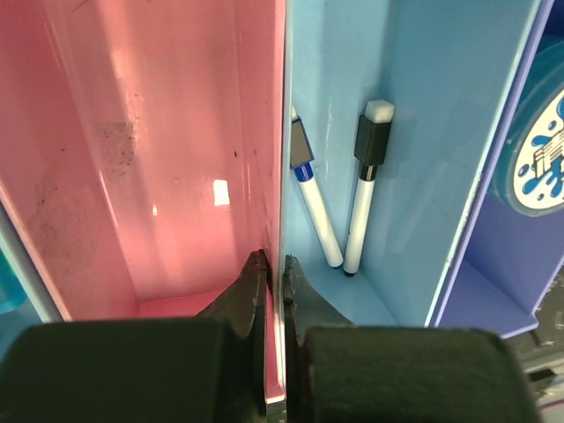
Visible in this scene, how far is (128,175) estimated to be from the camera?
15.6 centimetres

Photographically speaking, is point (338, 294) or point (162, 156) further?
point (338, 294)

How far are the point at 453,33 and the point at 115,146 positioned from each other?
139mm

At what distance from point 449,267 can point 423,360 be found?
12.3cm

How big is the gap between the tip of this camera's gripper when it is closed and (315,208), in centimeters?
4.2

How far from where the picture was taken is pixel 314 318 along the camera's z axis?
0.078m

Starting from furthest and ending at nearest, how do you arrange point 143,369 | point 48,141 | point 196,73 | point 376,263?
point 376,263 → point 196,73 → point 48,141 → point 143,369

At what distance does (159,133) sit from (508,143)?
0.454 ft

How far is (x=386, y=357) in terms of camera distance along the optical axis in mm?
32

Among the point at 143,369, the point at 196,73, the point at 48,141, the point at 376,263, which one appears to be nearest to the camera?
the point at 143,369

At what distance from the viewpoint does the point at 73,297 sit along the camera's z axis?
125mm

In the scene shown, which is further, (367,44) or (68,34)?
(367,44)

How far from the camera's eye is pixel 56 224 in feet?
0.392

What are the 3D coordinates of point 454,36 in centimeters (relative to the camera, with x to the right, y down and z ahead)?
(5.9, -6.1, 11.6)

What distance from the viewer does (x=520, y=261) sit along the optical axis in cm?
18.7

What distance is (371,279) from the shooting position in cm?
20.4

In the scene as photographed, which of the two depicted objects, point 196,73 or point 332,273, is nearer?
point 196,73

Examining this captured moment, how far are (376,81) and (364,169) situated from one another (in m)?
0.042

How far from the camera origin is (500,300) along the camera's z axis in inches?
7.88

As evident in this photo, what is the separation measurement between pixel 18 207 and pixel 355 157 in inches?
5.58

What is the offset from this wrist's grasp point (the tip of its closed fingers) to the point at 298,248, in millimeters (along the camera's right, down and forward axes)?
(11, 0, 50)

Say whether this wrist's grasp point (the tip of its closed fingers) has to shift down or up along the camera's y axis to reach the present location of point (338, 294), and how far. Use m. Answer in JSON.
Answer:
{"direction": "down", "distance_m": 0.029}

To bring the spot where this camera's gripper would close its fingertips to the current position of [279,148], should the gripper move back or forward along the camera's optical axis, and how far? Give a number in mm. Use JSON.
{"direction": "back", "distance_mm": 59}

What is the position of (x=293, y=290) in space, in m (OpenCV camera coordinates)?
(0.003, 0.022, 0.101)

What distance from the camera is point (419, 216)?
151mm

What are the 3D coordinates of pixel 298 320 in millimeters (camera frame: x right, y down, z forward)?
(3, 24, 78)

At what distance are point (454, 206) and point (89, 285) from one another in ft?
0.482
